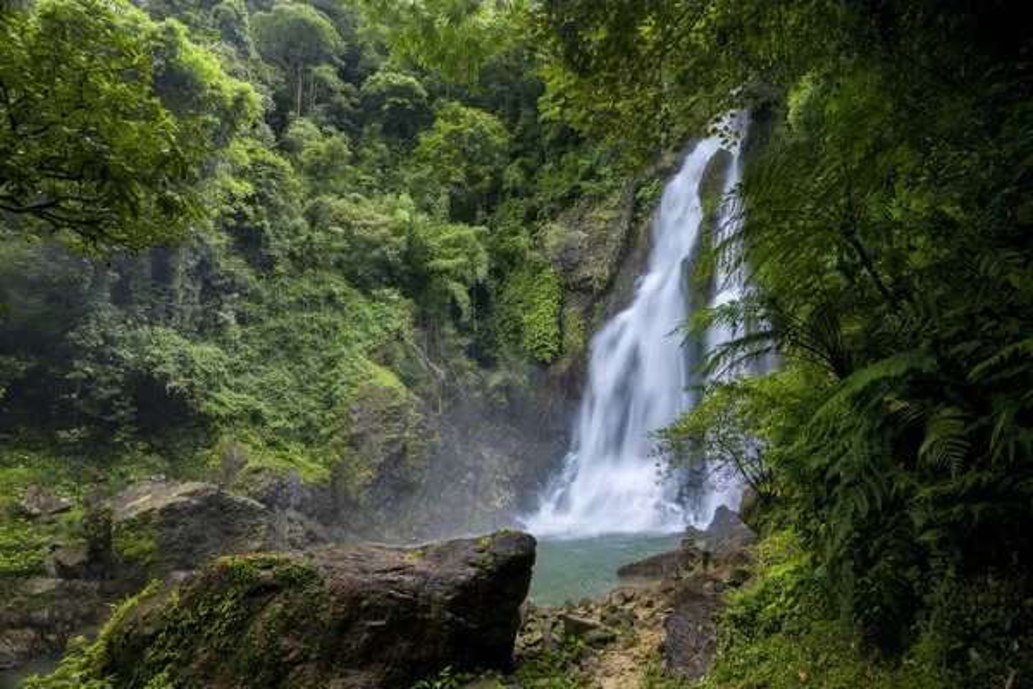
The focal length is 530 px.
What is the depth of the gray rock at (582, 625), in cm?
519.9
